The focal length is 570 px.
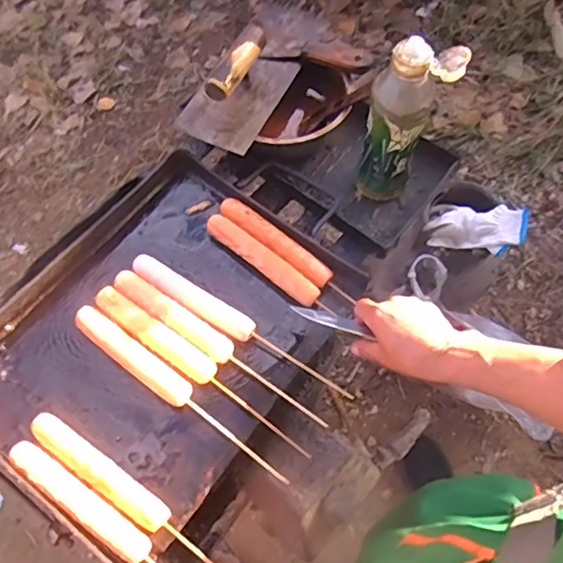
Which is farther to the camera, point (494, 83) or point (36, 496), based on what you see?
point (494, 83)

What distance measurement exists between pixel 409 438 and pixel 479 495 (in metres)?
0.118

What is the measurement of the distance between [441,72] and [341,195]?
0.226 meters

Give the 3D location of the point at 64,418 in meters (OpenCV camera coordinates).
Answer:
(-0.228, 0.144, 0.599)

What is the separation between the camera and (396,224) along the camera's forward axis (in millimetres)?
730

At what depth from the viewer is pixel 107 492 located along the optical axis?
53.8cm

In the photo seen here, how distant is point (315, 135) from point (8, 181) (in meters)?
1.156

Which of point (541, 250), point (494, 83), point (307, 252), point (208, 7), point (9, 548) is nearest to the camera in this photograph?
point (307, 252)

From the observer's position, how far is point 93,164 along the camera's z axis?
60.53 inches

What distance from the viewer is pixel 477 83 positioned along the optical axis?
5.438 feet

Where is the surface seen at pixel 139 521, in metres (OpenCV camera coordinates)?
(-0.133, 0.225, 0.533)

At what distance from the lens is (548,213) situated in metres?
1.485

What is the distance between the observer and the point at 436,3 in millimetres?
1728

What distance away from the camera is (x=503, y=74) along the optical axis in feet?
5.359

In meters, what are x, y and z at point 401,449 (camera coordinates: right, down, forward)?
(0.146, 0.204, 0.692)

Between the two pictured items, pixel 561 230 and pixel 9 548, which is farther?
pixel 561 230

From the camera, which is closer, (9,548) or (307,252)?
(307,252)

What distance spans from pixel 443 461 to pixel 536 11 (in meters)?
1.276

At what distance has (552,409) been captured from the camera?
439 millimetres

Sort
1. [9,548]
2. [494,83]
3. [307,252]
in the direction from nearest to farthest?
[307,252] < [9,548] < [494,83]

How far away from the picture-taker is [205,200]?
723 millimetres

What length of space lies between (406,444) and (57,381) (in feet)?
1.360

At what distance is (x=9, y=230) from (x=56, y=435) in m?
1.089
